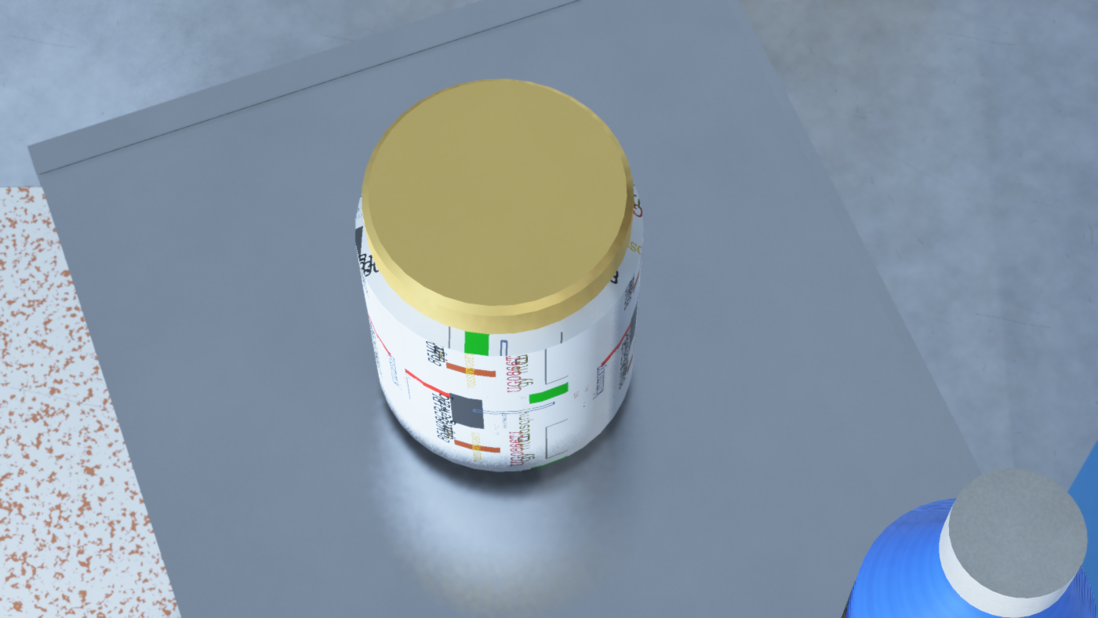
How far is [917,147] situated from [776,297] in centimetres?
183.5

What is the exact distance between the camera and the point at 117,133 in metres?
0.712

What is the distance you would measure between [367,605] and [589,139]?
0.159 meters

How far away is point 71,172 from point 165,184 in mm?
32

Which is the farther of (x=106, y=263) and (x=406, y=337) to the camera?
(x=106, y=263)

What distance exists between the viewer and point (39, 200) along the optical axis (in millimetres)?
1494

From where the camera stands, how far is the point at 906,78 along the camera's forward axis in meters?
2.519

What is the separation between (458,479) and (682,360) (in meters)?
0.081

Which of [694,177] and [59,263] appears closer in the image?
[694,177]

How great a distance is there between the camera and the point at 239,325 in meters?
0.680

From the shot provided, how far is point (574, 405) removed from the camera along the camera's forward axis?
622 mm

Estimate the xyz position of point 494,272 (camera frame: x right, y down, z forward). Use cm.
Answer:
(-1.4, -1.0, 56.7)

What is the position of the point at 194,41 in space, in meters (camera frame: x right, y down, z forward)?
(-0.422, -0.317, 2.544)

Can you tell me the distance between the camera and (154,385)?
2.202ft

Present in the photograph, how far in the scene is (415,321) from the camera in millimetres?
580

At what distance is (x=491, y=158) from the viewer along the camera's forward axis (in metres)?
0.582

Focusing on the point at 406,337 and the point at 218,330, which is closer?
the point at 406,337
